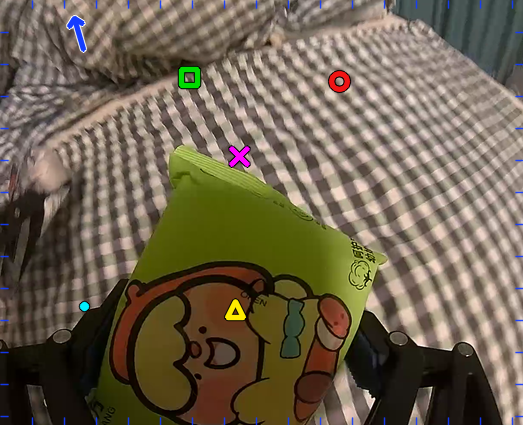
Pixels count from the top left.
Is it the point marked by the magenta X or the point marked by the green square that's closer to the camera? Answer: The closer one is the point marked by the magenta X.
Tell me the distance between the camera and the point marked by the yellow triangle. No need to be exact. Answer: Looks like 7 centimetres.
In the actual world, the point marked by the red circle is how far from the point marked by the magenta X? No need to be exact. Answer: ~14 centimetres
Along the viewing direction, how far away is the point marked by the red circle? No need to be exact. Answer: The camera is 24 centimetres from the point marked by the red circle.
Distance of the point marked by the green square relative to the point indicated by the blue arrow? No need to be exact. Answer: My estimate is 16 centimetres.
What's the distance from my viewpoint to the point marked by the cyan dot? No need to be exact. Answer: It's 16 centimetres away.
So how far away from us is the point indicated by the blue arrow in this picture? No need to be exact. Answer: It's about 17 centimetres away.
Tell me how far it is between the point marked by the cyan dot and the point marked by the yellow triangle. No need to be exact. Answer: About 16 centimetres apart.
